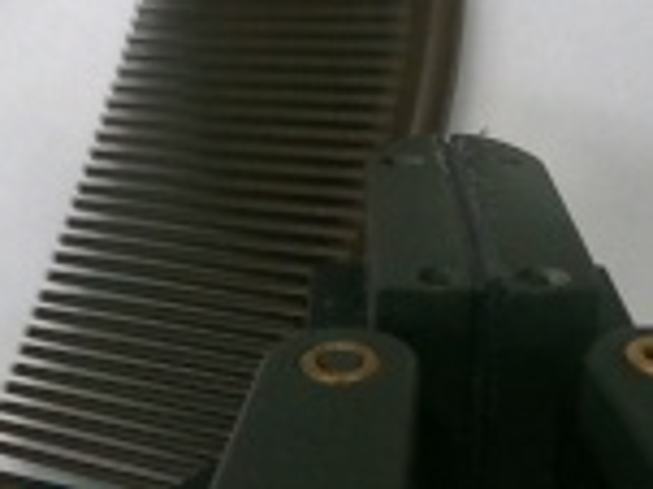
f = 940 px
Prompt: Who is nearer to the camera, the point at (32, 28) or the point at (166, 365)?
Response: The point at (166, 365)

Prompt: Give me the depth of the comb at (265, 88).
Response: ~13.1 centimetres

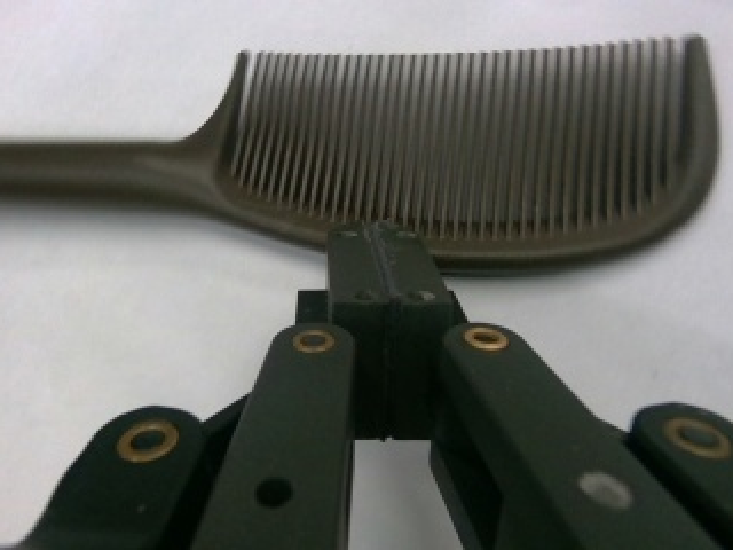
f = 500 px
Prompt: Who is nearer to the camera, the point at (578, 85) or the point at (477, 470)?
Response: The point at (477, 470)

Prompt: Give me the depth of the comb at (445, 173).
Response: ~10.8 centimetres

